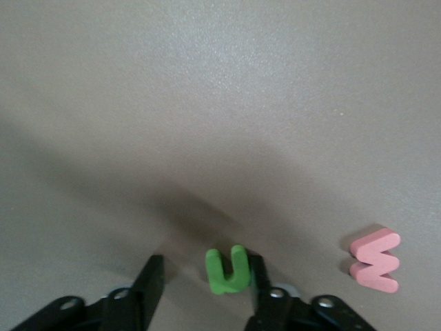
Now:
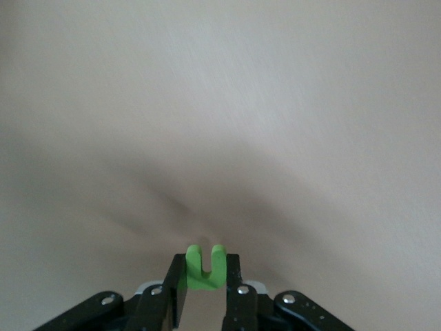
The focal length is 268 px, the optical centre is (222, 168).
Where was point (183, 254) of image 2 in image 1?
on the gripper
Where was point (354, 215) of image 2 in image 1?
[391, 21]
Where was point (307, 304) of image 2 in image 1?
on the gripper
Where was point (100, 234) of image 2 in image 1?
[24, 67]
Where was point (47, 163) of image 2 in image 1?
out of view
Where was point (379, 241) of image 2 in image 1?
[426, 62]
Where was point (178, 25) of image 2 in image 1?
out of view
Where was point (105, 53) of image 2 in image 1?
out of view
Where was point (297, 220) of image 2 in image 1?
[308, 32]
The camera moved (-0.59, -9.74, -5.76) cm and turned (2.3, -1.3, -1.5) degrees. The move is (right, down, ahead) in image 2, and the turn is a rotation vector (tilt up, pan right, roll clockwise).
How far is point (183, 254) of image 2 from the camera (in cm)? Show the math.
Match in image 1: it moves with the camera, so can't triangulate
Depth ≈ 15.9 cm
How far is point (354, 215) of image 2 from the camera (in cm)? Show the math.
Match in image 1: (391, 21)
Lens distortion: small
With the camera's turn undone = (391, 21) rotated by (-2.3, 1.3, 1.5) degrees = (400, 37)
Disparity in y = 37 - 215 = -178 px
Pixels from centre = 37 - 168 = -131 px
Depth = (focal length × move down - pixels from centre × move ahead) / disparity = (268 × (-9.74) - (-131) × (-5.76)) / (-178) = (-2610.32 - 754.56) / (-178) = -3364.88 / (-178) = 18.9 cm
